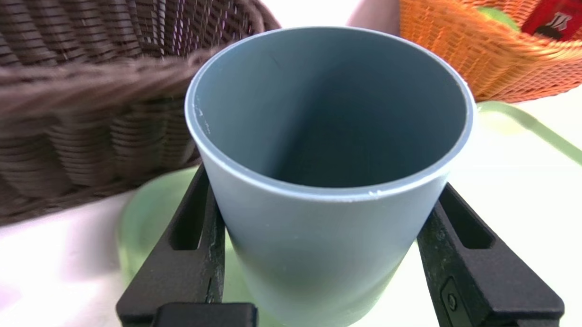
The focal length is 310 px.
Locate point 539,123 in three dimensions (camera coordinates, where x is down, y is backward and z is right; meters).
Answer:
(-0.040, -0.302, 0.249)

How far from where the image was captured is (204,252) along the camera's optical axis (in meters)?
0.081

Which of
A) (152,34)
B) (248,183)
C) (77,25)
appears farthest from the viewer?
(152,34)

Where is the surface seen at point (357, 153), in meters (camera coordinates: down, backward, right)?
(-0.004, -0.128, 0.028)

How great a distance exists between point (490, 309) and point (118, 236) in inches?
6.16

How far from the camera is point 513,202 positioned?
0.767ft

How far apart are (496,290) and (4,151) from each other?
0.532ft

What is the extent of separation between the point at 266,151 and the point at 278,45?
0.045 m

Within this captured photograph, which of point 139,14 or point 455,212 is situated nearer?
point 455,212

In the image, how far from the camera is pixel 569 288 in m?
0.188

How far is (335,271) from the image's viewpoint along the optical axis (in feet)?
0.255

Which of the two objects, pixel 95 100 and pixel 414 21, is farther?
pixel 414 21

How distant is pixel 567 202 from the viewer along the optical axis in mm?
246

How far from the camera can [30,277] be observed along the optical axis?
0.142 m

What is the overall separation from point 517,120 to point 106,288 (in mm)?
385

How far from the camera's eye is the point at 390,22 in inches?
15.86

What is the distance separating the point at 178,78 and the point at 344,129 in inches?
2.60

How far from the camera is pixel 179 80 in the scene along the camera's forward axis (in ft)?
0.353

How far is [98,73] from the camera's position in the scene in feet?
0.320

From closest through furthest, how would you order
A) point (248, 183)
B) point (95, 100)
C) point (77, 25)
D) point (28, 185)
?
point (248, 183)
point (95, 100)
point (28, 185)
point (77, 25)

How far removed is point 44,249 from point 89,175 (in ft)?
0.150

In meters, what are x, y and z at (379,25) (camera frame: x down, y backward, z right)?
(-0.180, -0.397, 0.116)

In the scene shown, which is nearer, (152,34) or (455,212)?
(455,212)
